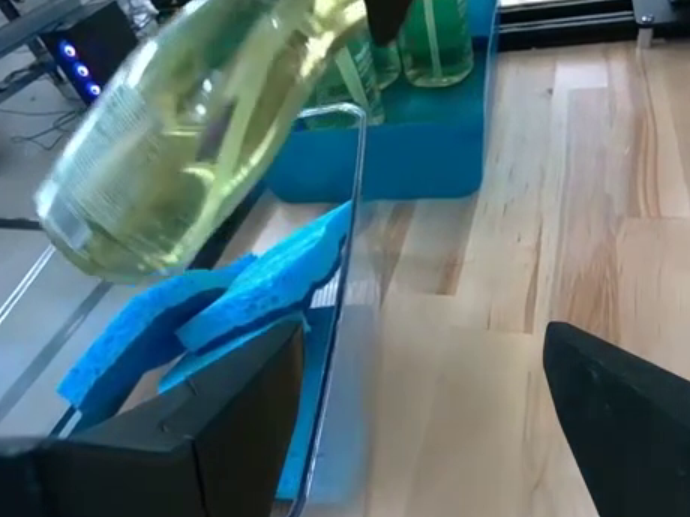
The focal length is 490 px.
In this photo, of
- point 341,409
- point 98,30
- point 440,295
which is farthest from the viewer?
point 98,30

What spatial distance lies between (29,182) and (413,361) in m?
3.138

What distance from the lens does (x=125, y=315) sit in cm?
20.9

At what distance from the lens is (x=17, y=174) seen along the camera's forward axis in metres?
2.928

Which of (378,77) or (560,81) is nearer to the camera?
(560,81)

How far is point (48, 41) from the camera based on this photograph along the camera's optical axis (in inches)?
121.69

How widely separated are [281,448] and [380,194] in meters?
0.298

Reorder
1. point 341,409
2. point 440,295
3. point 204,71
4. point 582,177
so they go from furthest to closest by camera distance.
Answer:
point 582,177
point 440,295
point 341,409
point 204,71

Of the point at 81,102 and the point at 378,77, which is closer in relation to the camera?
the point at 378,77

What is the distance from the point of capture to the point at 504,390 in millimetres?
240

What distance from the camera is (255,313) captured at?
207mm

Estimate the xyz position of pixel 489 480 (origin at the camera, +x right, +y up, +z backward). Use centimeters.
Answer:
(6.5, -10.0, -21.2)

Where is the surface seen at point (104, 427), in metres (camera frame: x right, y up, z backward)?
(-0.030, -0.021, -0.063)

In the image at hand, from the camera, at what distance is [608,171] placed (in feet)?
1.086

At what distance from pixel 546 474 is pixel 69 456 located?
217 millimetres

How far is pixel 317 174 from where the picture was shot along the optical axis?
37.2 centimetres

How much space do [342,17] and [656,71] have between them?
1.101ft

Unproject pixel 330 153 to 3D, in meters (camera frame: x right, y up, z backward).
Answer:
(-0.009, 0.076, -0.353)

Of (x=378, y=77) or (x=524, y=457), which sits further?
(x=378, y=77)

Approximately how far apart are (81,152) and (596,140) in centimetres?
34.3

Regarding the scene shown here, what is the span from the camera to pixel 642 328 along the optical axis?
241 millimetres

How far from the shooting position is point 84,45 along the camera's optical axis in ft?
10.213

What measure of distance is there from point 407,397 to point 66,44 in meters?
3.581
